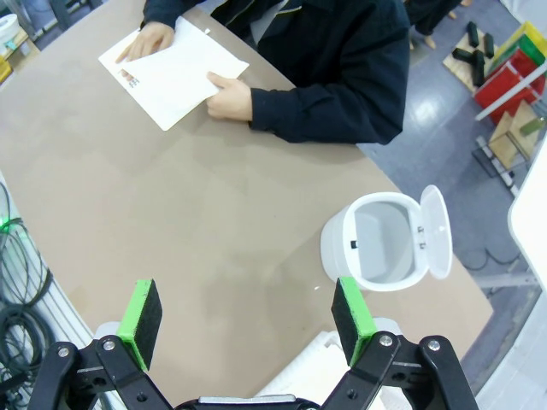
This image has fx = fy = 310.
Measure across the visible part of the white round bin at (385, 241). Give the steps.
True size ≈ 13.2 cm
Opposite edges: (378, 193), (392, 290)
Apparent size = √((392 - 378)² + (290 - 193)²) = 98 px
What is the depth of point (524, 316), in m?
1.419
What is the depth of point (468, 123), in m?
1.618
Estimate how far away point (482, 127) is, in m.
1.623
